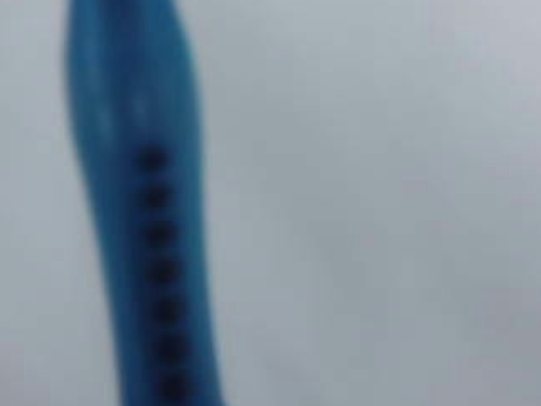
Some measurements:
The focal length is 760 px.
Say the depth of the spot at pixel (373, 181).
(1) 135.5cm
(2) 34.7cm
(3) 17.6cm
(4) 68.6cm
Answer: (3) 17.6cm
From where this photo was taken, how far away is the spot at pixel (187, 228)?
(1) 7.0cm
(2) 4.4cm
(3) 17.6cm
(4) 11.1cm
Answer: (3) 17.6cm
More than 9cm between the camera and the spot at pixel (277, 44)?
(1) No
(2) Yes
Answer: (2) Yes
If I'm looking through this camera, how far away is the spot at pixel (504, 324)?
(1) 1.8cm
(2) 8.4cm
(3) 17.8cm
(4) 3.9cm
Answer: (3) 17.8cm
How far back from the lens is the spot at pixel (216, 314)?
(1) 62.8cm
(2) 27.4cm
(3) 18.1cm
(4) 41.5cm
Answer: (3) 18.1cm
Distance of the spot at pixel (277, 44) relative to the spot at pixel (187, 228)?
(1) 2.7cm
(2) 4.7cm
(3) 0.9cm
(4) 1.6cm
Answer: (2) 4.7cm
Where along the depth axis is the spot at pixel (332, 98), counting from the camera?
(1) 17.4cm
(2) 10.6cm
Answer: (1) 17.4cm
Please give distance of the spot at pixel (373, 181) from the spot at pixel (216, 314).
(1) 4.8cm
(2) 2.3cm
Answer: (1) 4.8cm
